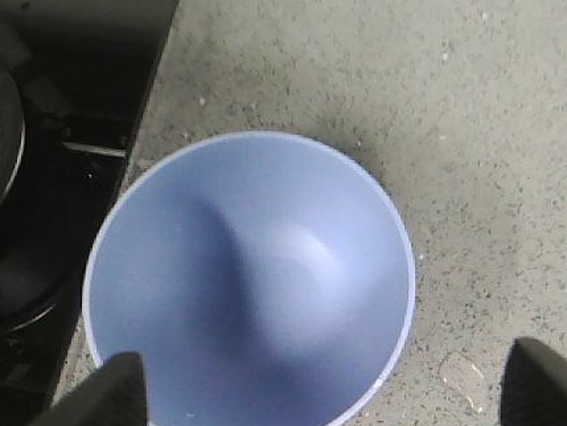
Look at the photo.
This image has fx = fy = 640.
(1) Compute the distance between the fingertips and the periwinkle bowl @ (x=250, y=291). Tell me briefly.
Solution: The fingertips are 24.0 cm from the periwinkle bowl.
